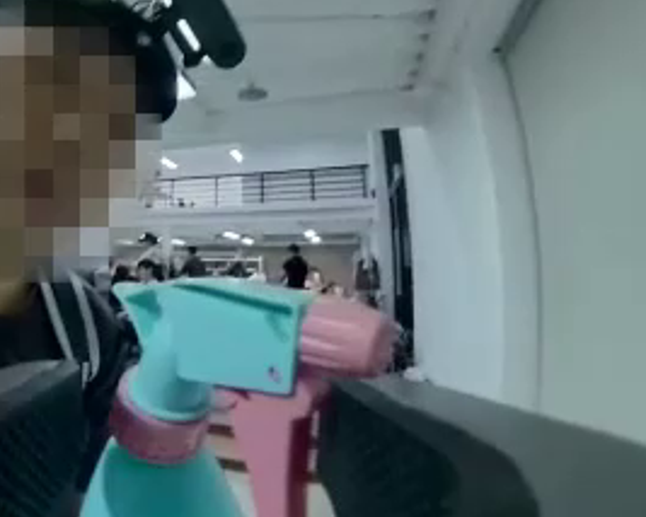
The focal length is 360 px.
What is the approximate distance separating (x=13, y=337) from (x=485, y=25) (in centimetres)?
235.3

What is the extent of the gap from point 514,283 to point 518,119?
0.878 metres

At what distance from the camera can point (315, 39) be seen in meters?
2.220

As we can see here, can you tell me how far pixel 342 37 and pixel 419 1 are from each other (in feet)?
1.827

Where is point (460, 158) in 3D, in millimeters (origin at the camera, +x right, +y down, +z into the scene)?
(956, -646, 2500)

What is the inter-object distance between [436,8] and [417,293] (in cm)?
303.8

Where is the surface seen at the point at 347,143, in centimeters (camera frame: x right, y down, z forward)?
(56.0, -230.3, 740.2)

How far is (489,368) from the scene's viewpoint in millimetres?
2181

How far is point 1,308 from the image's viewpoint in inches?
9.16

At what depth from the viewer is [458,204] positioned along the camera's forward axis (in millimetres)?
2657

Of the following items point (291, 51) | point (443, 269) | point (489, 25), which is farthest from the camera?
point (443, 269)

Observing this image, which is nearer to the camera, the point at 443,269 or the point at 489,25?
the point at 489,25

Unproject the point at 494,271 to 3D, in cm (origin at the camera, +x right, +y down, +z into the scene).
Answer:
(95.8, 8.9, 211.0)

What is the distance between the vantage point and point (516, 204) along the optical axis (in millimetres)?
1993

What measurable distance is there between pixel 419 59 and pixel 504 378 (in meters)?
2.193

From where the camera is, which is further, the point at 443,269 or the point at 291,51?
the point at 443,269

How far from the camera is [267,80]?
2712mm

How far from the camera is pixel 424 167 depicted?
11.567 ft

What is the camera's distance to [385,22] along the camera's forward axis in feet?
6.953

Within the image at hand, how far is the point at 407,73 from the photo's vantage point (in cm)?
282.5

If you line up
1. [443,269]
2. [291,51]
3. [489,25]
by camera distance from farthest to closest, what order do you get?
1. [443,269]
2. [291,51]
3. [489,25]

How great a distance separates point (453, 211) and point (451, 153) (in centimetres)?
42.1
